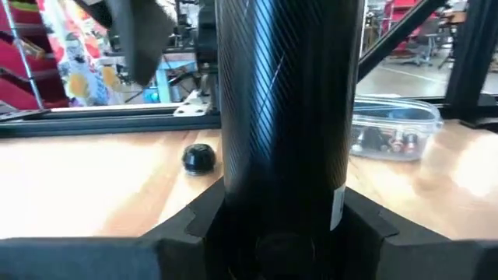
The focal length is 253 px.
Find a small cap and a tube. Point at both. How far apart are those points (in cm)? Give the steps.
Small cap: at (198, 158), depth ≈ 26.3 cm
Tube: at (284, 102), depth ≈ 5.9 cm
Gap across the image ≈ 6.7 cm
Depth gap = 26.3 - 5.9 = 20.4 cm
Straight-line distance = sqrt(gap across the image^2 + depth gap^2) = sqrt(6.7^2 + 20.4^2) = 21.5 cm
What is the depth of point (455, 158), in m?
0.274
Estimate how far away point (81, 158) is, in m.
0.317
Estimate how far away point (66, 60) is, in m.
2.287
